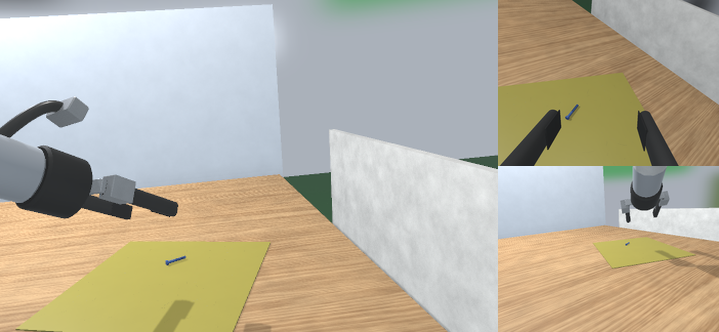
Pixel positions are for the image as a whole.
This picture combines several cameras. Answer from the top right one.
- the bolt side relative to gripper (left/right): left
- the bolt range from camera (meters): 0.302
